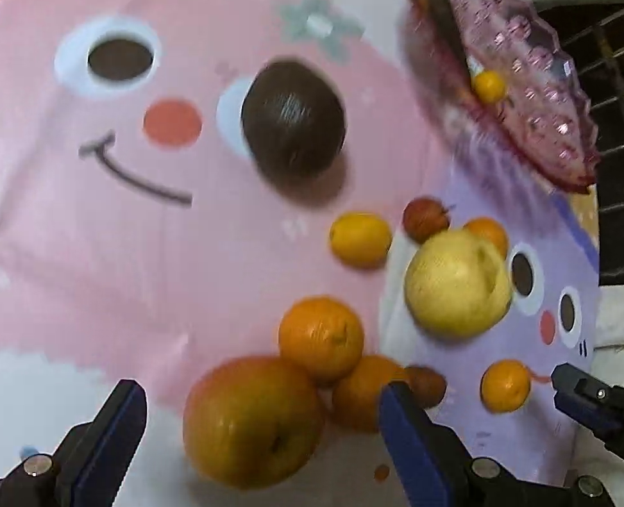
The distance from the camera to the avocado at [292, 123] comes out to nineteen centimetres.
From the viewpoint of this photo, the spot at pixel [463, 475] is seven centimetres away.
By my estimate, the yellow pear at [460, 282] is twenty-one centimetres from the camera.
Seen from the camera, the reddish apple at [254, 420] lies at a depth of fourteen centimetres.
